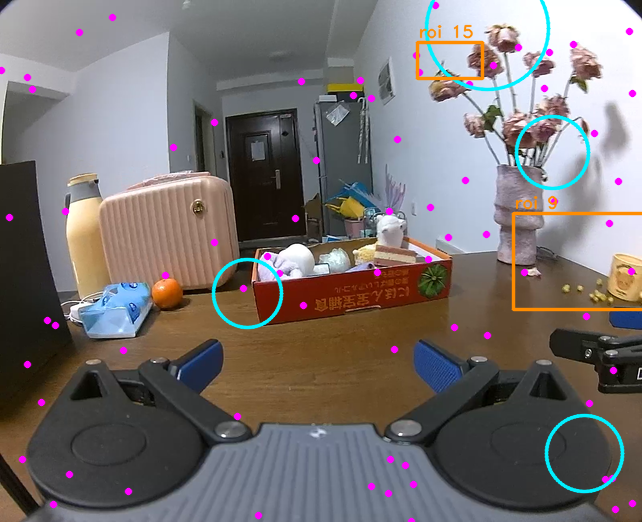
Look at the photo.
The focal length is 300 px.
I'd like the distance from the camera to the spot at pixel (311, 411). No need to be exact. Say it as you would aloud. Twenty-seven centimetres.
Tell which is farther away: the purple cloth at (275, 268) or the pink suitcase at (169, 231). The pink suitcase.
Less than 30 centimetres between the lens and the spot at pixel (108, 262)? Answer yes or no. No.
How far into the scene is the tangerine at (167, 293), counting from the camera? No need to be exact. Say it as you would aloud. Fifty-two centimetres.
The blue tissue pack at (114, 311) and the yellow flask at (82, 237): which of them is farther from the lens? The yellow flask.
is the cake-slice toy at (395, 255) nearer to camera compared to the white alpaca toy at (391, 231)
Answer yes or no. Yes.
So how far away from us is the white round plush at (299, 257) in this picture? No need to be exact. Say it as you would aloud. Forty-nine centimetres.
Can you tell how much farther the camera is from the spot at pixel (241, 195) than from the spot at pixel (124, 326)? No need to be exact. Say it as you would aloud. Four hundred thirty-eight centimetres.
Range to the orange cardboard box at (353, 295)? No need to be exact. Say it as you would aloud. Forty-six centimetres.
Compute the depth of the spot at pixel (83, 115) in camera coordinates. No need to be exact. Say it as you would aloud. Two hundred eighteen centimetres.
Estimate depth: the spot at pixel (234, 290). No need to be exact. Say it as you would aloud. Sixty-one centimetres.
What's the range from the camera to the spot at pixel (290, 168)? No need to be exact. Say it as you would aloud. Four hundred seventy-two centimetres.
